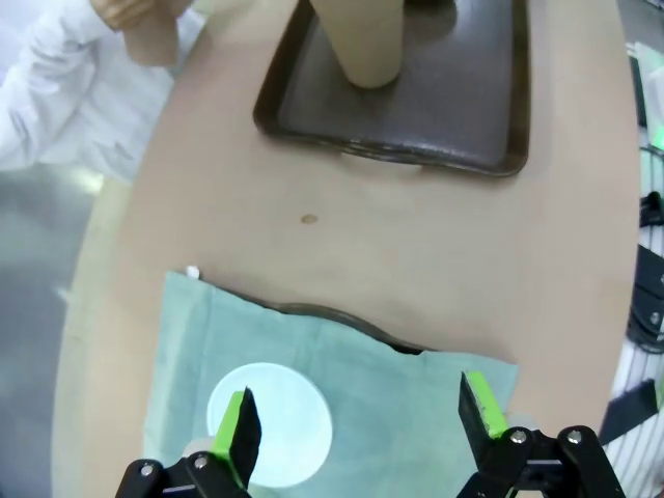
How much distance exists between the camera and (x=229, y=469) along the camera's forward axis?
3.54 inches

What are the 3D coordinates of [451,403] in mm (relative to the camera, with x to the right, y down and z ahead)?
(107, 132, 307)

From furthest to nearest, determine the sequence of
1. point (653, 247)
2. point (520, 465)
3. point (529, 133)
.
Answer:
point (653, 247) → point (529, 133) → point (520, 465)

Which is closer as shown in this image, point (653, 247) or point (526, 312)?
point (526, 312)

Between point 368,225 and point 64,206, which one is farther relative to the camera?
point 64,206

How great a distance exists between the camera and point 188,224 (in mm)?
405

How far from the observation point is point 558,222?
1.095ft

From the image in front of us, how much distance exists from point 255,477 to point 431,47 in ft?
1.592

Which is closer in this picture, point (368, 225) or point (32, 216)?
point (368, 225)

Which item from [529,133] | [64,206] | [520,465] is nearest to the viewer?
[520,465]

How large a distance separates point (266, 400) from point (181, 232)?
0.706 feet

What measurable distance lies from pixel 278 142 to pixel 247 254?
0.418 feet

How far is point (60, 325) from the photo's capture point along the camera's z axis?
57.79 inches

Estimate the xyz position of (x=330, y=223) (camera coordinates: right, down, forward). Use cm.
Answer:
(-0.1, -3.2, 37.5)

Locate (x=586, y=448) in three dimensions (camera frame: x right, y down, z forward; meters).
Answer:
(0.066, 0.050, 0.072)

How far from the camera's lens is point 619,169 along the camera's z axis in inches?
12.84

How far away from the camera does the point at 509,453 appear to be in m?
0.081

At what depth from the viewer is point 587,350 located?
309 mm

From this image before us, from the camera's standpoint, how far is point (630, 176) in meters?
0.323

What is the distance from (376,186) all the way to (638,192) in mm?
305

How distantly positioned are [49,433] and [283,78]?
6.753ft

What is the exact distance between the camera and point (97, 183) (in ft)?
4.987

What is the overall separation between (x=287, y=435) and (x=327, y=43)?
426 mm
